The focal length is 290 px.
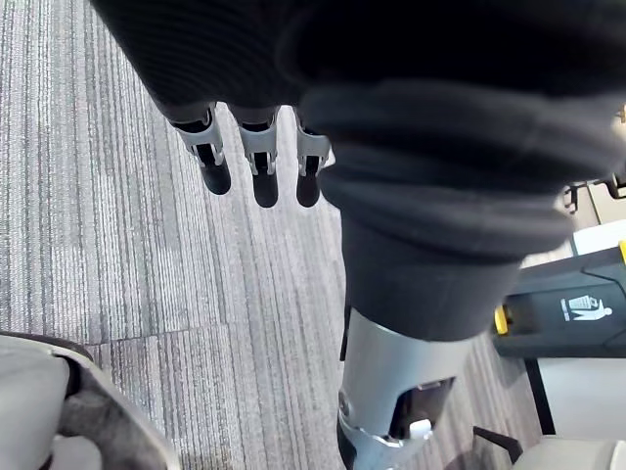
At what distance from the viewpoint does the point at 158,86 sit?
79mm

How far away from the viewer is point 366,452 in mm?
85

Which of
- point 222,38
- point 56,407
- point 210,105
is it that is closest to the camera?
point 222,38

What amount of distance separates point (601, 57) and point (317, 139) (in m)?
0.097

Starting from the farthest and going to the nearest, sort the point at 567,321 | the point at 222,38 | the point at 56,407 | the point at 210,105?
the point at 567,321, the point at 56,407, the point at 210,105, the point at 222,38

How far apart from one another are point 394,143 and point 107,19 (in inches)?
2.45

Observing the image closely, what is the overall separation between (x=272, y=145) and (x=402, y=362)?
0.114 metres

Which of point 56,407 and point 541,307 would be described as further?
point 541,307

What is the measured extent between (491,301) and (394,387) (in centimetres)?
3.0

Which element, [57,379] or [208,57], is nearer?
[208,57]

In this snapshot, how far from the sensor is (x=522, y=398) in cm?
94.2

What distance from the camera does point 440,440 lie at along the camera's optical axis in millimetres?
663

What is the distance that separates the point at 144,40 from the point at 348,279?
0.069 meters

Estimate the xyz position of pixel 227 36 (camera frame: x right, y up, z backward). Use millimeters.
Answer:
(-19, 41, -59)

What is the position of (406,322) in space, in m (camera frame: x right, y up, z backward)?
(0.018, -0.017, -0.063)

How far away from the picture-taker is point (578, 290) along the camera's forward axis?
2.961ft

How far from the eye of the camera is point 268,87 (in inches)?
2.80

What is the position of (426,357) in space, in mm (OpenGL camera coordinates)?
(24, -25, -66)

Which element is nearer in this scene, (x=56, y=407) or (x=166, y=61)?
(x=166, y=61)

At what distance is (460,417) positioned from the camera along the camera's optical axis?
0.718m

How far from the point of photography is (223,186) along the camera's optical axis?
170 millimetres

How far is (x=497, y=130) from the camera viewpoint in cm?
4.7
